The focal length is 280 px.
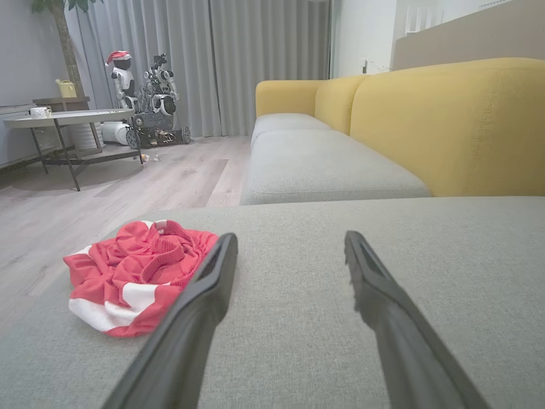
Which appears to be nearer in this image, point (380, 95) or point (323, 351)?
point (323, 351)

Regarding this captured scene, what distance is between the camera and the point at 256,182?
0.847 meters

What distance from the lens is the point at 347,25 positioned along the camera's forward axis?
277.1 centimetres

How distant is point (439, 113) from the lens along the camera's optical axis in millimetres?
821

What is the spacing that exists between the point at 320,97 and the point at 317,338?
8.632 feet

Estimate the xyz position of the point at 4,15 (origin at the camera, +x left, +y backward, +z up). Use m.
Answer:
(2.215, -2.317, 1.565)

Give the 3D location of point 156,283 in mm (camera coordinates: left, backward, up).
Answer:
(135, -329, -93)

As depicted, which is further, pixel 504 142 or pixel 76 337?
pixel 504 142

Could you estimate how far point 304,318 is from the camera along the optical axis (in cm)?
28.7

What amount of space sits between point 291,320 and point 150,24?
411.6cm

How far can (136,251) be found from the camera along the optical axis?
0.363 meters

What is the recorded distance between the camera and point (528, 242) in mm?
386

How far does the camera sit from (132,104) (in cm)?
340.1

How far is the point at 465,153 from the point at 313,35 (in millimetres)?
3385

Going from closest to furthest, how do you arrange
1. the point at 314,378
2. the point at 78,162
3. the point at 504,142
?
the point at 314,378, the point at 504,142, the point at 78,162

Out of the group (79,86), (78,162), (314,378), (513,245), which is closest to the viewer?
(314,378)

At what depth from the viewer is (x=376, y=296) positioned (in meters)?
0.076

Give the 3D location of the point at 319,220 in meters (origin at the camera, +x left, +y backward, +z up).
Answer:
(-0.083, -0.485, -0.029)

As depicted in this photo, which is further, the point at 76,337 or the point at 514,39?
the point at 514,39

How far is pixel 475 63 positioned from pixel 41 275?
5.305ft

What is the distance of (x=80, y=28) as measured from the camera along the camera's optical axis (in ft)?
11.076

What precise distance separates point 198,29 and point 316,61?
4.871 feet

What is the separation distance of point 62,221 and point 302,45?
326.0 cm
